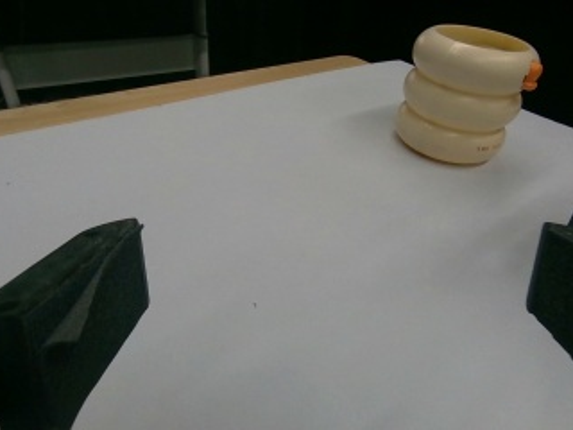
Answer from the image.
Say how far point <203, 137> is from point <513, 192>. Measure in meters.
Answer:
I get 0.28 meters.
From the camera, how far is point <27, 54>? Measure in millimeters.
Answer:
It's about 1358 millimeters away.
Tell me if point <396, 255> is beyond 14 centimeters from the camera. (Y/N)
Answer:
Y.
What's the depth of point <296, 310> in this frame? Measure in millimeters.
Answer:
About 210 millimeters.
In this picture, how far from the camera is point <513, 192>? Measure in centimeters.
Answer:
The depth is 33 centimeters.
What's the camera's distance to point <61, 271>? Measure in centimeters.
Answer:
About 6 centimeters from the camera.
